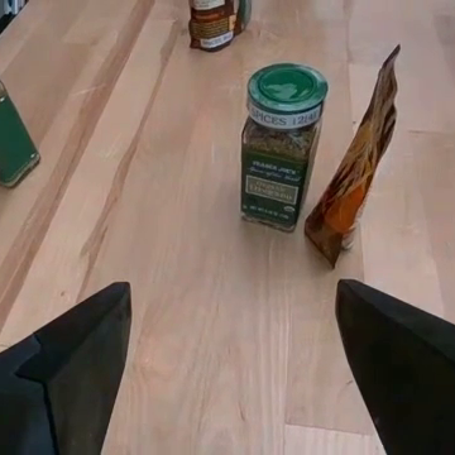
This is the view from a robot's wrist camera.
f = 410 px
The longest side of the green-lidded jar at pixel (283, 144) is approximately 108 mm.
